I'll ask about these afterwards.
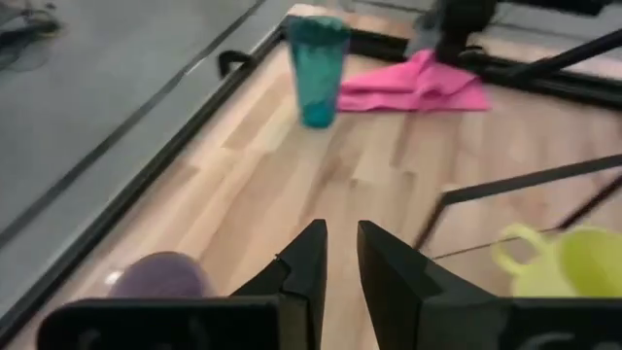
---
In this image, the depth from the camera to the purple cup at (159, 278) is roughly 29.6 cm.
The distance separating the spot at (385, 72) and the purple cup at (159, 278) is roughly 51.5 cm.
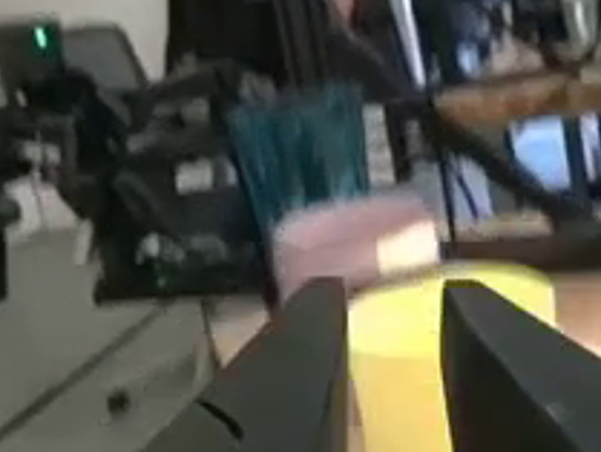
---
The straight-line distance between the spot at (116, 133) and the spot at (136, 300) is 16.5 cm.
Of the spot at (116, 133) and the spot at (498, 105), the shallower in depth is the spot at (116, 133).
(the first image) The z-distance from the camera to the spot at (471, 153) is 50.4 cm.
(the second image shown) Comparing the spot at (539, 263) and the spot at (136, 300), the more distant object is the spot at (136, 300).
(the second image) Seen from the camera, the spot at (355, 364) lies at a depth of 36.1 cm.
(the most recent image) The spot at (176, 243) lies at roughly 93.5 cm from the camera.
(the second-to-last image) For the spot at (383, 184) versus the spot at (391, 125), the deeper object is the spot at (391, 125).
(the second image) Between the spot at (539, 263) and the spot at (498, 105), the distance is 104.5 cm.
